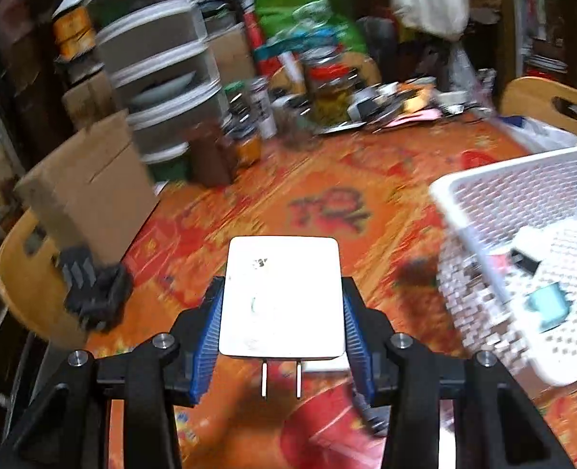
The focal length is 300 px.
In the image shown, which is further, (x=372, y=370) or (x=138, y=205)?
(x=138, y=205)

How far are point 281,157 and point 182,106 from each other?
238mm

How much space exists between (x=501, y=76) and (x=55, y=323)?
1.44 metres

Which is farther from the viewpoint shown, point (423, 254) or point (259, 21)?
point (259, 21)

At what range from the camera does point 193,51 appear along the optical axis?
19.76 inches

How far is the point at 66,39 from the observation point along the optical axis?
27.89 inches

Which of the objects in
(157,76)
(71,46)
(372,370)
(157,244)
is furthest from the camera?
(71,46)

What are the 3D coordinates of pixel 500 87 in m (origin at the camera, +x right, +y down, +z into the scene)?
(0.785, -0.514, 0.774)

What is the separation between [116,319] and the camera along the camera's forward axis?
36.1 centimetres

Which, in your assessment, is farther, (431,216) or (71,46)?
(71,46)

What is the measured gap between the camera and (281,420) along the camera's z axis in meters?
0.24

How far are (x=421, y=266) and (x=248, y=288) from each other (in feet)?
0.94

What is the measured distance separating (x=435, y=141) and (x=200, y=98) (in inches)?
19.91

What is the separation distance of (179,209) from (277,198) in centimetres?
19.5

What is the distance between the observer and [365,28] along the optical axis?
37.88 inches

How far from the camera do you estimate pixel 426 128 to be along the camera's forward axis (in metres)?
0.59

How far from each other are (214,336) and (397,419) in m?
0.06

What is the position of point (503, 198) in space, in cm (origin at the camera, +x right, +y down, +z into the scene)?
(23.8, -3.4, 26.3)

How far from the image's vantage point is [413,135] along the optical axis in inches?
22.61

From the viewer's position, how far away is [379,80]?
3.149 ft

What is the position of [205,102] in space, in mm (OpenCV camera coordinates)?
(-180, -283, 577)

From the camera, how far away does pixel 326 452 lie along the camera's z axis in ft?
0.68

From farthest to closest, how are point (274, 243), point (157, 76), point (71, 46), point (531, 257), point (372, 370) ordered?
point (71, 46)
point (157, 76)
point (531, 257)
point (274, 243)
point (372, 370)
